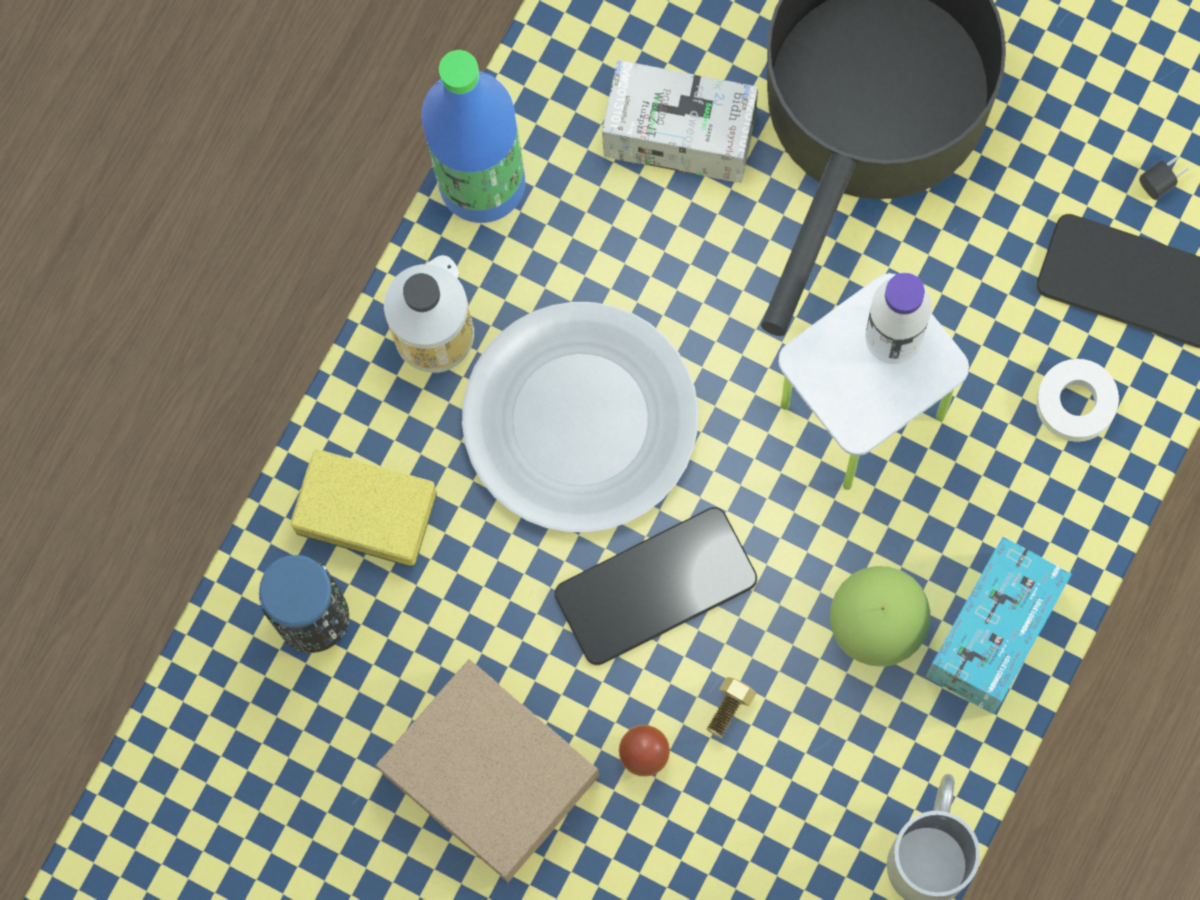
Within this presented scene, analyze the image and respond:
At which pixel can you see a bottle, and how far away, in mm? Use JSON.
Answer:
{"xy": [429, 318], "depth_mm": 2718}

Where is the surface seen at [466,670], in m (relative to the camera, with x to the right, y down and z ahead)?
(-0.110, 0.182, 2.725)

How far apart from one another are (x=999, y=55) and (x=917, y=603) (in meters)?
0.47

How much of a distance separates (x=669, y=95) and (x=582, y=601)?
17.15 inches

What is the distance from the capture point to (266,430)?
3496 millimetres

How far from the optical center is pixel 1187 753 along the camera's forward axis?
339.8 cm

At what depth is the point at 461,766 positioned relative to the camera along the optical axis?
8.886ft

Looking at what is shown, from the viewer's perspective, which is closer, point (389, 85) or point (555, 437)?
point (555, 437)

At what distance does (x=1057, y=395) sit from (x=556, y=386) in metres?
0.43

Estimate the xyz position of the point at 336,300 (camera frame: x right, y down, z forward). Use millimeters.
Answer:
(-281, -160, 3524)

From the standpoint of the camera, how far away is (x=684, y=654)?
277.5 cm

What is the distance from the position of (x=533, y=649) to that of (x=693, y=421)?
0.24 m

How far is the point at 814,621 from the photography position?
2778 mm

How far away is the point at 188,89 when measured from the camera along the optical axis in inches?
140.90

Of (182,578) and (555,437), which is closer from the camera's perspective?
(555,437)

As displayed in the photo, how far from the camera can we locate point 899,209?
2853mm

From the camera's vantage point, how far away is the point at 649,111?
280.1 cm

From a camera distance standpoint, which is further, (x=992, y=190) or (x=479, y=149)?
(x=992, y=190)
